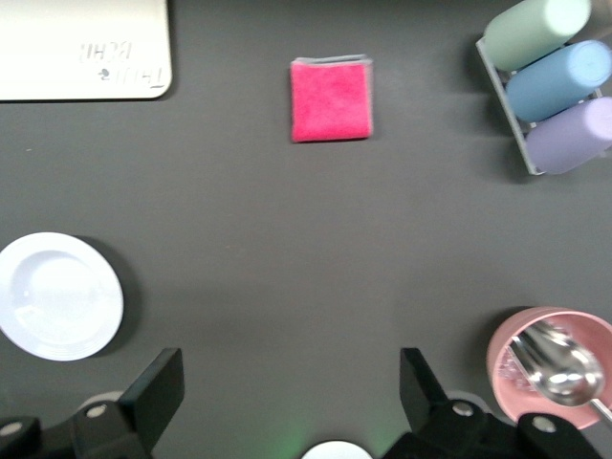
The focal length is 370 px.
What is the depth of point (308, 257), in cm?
61.3
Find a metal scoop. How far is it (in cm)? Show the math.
Pixel: (555, 369)
Endpoints: (551, 399), (586, 349)
Span in the image = sqrt((586 - 551)^2 + (399 - 349)^2) = 61 px
Real span ≈ 9.2 cm
Depth = focal length * real span / span in the image = 370 * 9.2 / 61 = 55.8 cm
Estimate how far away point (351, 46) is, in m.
0.554
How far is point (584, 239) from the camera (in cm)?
59.4
